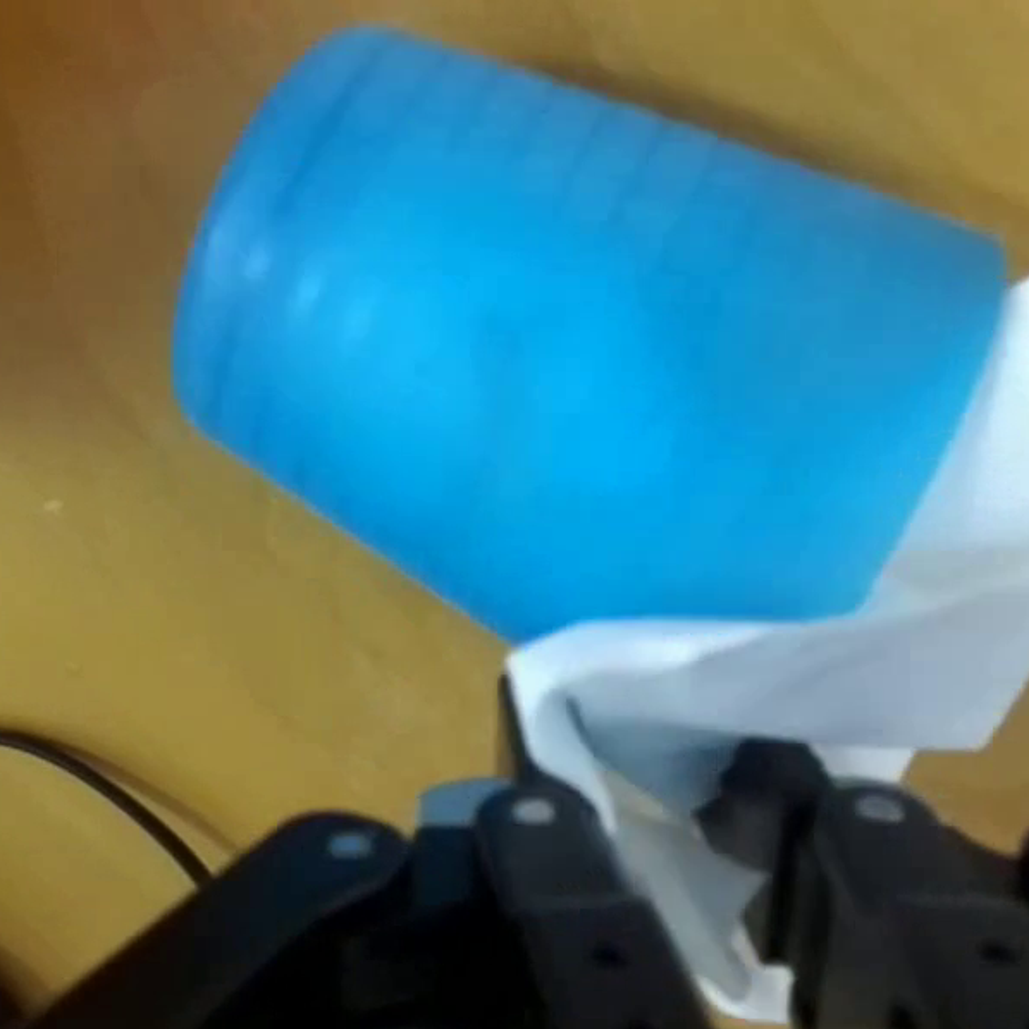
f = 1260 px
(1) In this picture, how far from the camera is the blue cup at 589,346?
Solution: The blue cup at 589,346 sits about 14.1 centimetres away.
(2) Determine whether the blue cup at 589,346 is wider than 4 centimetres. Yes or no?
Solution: yes
